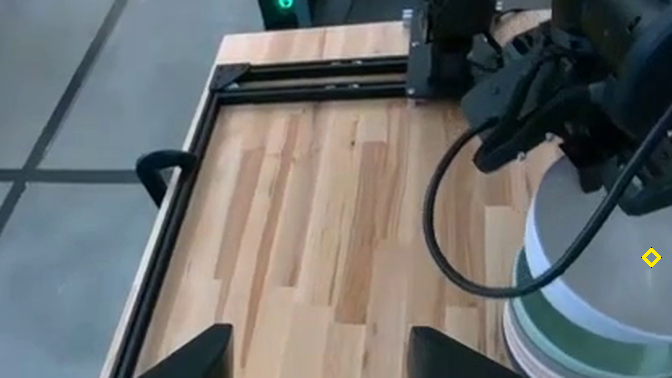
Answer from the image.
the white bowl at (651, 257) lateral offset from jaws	26.2 centimeters right
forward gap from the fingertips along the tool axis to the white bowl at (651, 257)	26.8 centimeters
